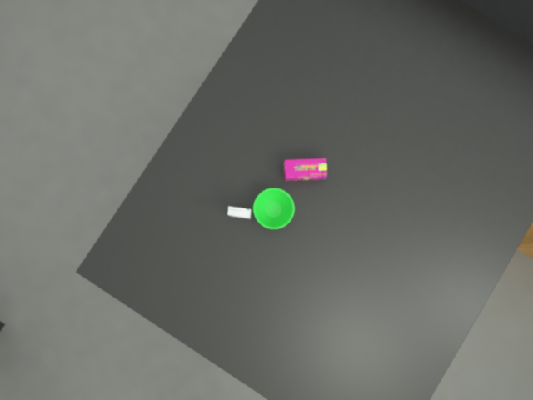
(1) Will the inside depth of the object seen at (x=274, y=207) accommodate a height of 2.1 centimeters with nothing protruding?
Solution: yes
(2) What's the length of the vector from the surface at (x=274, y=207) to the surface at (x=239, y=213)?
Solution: about 11.7 centimeters
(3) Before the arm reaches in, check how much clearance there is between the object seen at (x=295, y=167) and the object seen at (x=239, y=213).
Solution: about 12.5 centimeters
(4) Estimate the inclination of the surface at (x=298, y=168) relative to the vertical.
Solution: about 90°
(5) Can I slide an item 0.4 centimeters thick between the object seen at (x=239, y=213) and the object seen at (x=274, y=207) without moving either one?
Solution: yes
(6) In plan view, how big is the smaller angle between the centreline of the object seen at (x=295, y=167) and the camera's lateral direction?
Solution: about 2°
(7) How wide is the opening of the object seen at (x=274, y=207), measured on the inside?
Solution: about 10.0 centimeters
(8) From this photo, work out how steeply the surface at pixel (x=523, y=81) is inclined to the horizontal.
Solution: about 0°
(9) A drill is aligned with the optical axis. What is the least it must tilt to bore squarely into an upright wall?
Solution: about 85°
